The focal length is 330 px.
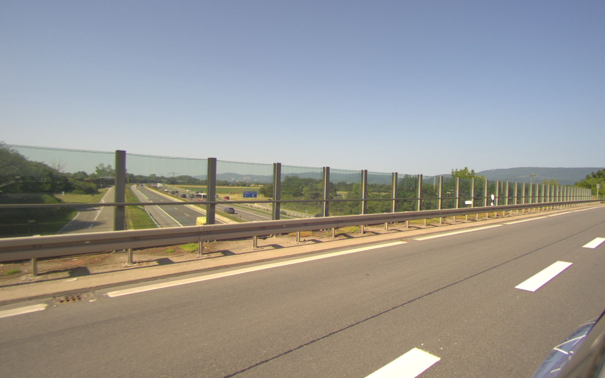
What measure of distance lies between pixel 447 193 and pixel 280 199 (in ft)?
35.3

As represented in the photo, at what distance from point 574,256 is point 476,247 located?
198cm

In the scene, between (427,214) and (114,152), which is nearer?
(114,152)

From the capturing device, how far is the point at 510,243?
9169mm

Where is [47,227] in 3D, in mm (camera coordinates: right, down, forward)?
(-4672, 674, 5977)

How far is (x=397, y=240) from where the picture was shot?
9.70 m

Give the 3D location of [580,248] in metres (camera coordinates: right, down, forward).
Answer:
(7.33, 1.51, 8.56)

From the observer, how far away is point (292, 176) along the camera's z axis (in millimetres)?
9702

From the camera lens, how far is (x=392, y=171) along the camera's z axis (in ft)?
43.7

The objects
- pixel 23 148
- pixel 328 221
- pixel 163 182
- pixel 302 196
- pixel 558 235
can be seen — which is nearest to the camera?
pixel 23 148

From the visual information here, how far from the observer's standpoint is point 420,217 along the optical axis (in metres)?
11.9

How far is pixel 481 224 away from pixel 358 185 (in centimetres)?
656

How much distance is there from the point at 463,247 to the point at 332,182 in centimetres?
437

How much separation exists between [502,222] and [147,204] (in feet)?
51.2

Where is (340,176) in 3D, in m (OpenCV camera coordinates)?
(1.27, -0.42, 10.96)

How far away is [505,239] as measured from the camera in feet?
33.2

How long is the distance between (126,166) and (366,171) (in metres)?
7.86

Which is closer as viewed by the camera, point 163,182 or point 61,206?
point 61,206

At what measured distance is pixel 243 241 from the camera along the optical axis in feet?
27.4

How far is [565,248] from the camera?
8.63 m

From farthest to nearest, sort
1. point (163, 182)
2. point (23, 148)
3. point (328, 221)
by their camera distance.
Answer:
point (328, 221) → point (163, 182) → point (23, 148)

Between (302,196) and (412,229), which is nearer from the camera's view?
(302,196)

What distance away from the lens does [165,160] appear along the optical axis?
7263 mm
